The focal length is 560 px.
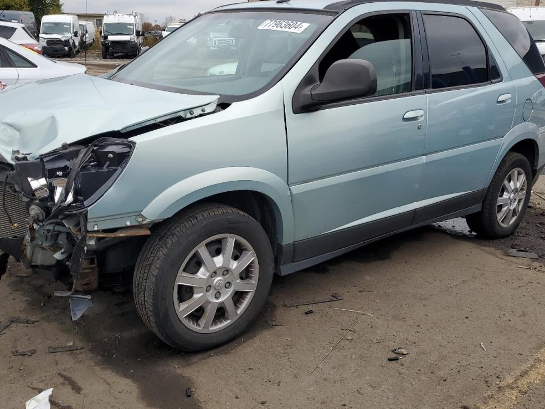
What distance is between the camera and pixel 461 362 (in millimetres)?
3155

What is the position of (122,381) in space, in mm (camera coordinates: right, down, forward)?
(-757, 894, 2827)

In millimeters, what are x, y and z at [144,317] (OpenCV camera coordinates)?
(-666, 585, 2901)

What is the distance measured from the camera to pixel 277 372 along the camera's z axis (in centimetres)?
297

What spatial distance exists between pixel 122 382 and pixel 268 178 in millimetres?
1301

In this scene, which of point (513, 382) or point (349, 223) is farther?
point (349, 223)

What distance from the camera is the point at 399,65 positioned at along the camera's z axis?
3.85 metres

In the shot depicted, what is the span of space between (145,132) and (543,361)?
2.49m

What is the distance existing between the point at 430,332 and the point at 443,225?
2.28 metres

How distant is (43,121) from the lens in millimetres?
2913

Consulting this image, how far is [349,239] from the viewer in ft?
12.1

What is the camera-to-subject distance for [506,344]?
3.36m

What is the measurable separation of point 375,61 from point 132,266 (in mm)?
2067

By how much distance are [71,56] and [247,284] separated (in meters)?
32.4

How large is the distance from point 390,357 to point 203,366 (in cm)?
103

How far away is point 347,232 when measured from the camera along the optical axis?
365cm

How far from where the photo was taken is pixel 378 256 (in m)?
4.58

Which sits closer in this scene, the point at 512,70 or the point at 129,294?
the point at 129,294

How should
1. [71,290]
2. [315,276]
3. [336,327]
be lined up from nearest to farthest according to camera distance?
[71,290], [336,327], [315,276]

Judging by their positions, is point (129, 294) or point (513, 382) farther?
point (129, 294)

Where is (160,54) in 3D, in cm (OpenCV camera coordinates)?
(-84, -113, 415)

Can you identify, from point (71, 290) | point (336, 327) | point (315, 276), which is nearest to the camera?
point (71, 290)

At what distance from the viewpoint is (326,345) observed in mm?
3247
